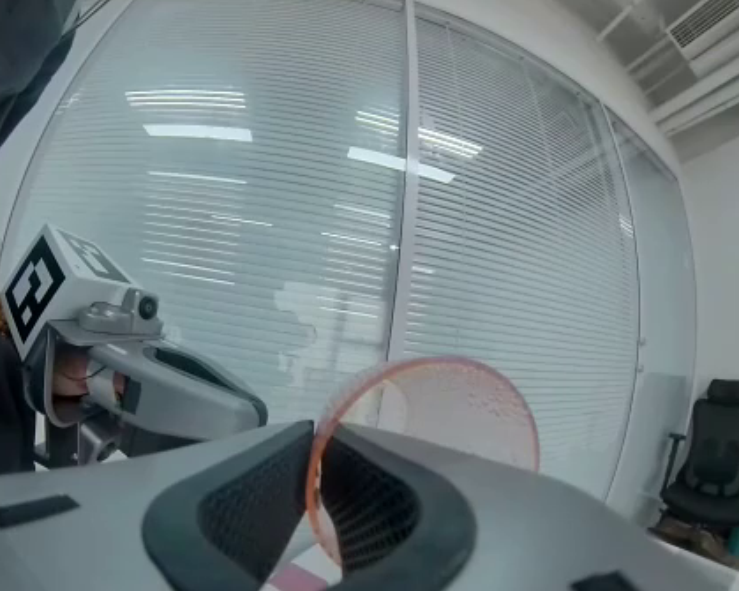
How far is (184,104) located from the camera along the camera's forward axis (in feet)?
1.676

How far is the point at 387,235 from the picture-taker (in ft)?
2.014

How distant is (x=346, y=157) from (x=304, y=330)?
42.7cm

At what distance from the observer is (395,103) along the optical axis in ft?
2.168

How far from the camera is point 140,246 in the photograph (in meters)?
0.464

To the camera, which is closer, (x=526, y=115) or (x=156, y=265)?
(x=156, y=265)

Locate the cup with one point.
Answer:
(441, 406)

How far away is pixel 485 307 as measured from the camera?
2.189 feet

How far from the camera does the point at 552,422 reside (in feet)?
2.333

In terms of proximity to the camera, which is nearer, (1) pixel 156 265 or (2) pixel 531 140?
(1) pixel 156 265

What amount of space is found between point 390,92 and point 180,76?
0.617 m

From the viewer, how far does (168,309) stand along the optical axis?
18.63 inches

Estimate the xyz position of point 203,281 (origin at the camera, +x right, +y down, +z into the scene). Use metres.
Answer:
(-0.354, -0.031, 0.500)

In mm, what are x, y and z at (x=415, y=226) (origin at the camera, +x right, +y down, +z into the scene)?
(109, -160, 615)

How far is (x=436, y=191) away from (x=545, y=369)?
0.589 meters

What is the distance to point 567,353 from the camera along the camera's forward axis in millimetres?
740

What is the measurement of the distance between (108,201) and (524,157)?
120.9 cm
